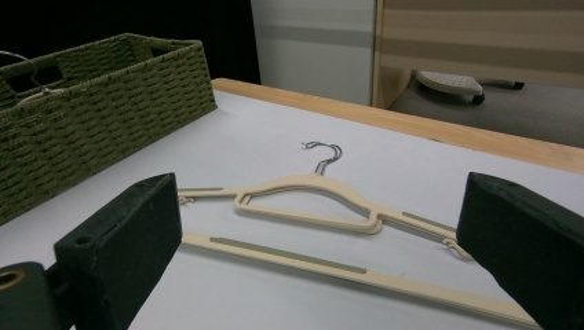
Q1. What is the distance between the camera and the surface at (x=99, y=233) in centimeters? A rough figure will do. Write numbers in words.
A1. six centimetres

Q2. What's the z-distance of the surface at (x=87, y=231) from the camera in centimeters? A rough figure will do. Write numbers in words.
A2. six centimetres

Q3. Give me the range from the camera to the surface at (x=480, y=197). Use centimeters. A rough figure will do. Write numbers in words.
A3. eight centimetres

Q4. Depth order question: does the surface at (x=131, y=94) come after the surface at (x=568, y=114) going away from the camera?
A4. no

